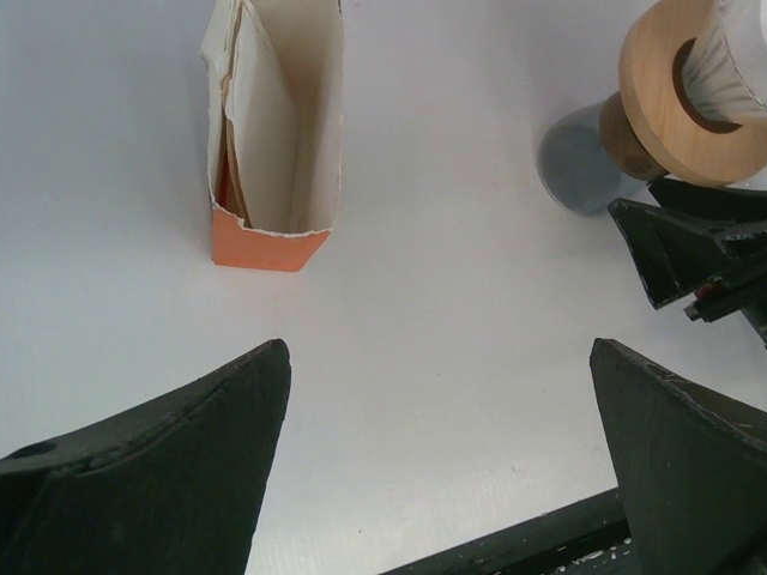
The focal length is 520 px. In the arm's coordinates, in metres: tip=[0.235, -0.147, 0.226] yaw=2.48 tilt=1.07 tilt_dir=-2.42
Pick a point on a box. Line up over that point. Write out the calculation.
Box: at (272, 50)
Spot straight below the gripper: (337, 364)
Offset right in the image: about -0.053 m
Offset up in the image: about 0.185 m
Image right, in the arm's axes = (cos(yaw), sin(yaw)) = (cos(2.48), sin(2.48)) = (-0.789, 0.614)
Image up, in the arm's axes = (-sin(yaw), cos(yaw)) = (-0.614, -0.789)
Move = offset right * image right + offset up * image up = -0.053 * (-0.789, 0.614) + 0.185 * (-0.614, -0.789) = (-0.072, -0.179) m
New position = tip + move = (0.235, -0.147) + (-0.072, -0.179) = (0.163, -0.326) m
Distance to move = sqrt((-0.072)^2 + (-0.179)^2) = 0.193 m
Lined up to begin with (within 0.02 m)? 0.193 >= 0.02, so no
